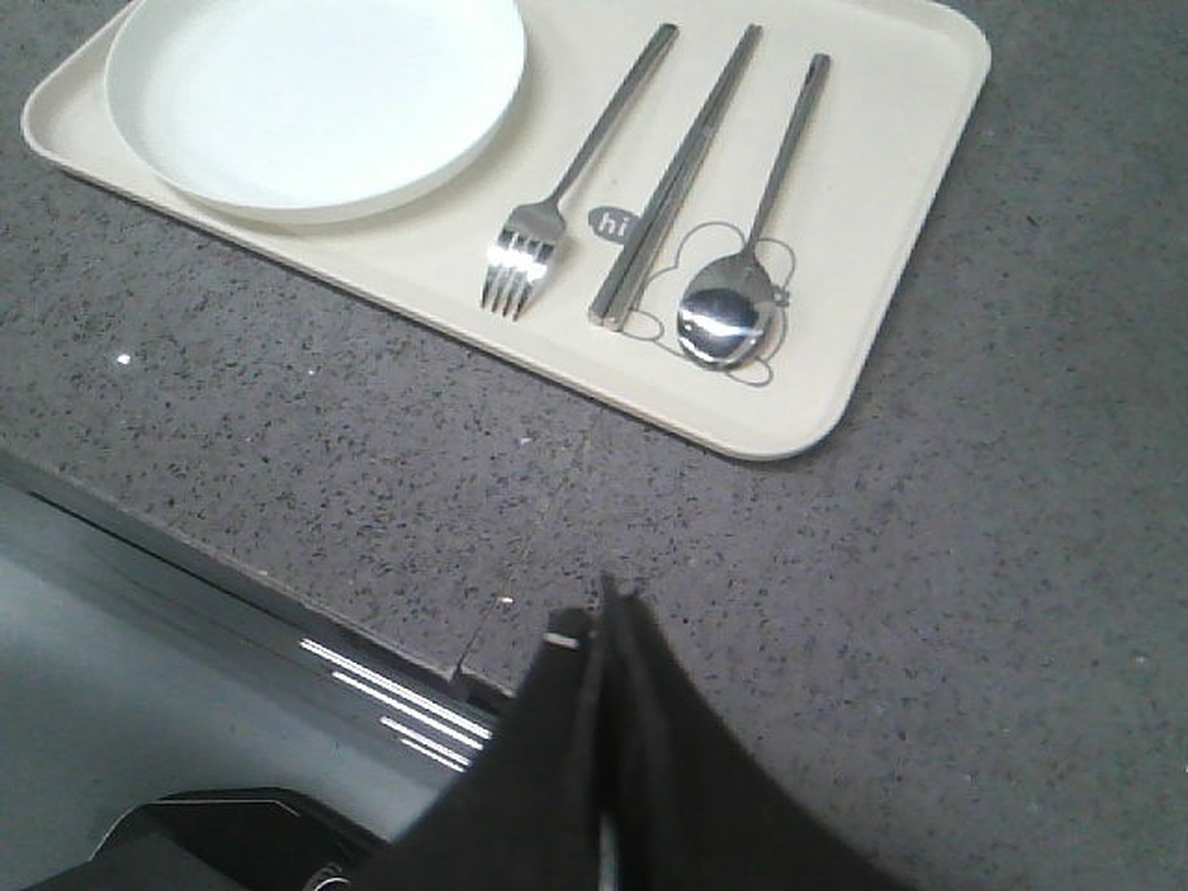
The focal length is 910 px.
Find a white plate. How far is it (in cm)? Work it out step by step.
Position in the image: (279, 110)
Opposite edges: (110, 111), (503, 111)
Span in pixels = 503 - 110 = 393 px
True span ≈ 17.0 cm
Depth = focal length · true span / span in pixels = 910 · 17.0 / 393 = 39.4 cm
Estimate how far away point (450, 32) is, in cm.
43.7
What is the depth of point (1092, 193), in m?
0.396
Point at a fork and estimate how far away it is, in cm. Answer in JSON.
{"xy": [516, 258], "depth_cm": 36.7}
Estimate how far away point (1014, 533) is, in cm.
32.1
